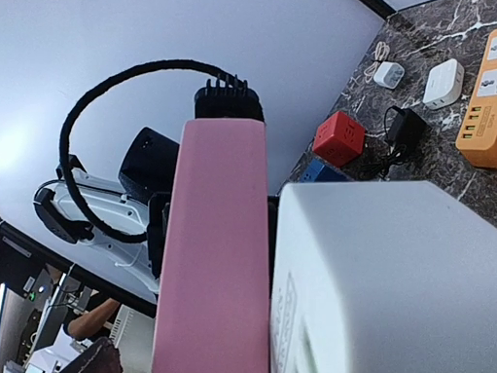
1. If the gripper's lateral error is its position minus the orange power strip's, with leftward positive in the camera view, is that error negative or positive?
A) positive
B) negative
A
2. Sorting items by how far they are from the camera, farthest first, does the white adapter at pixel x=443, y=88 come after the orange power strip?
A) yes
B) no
B
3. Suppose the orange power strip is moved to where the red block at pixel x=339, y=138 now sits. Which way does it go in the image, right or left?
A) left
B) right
A
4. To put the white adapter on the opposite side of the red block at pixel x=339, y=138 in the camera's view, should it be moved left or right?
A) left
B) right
A
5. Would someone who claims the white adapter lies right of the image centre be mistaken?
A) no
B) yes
A
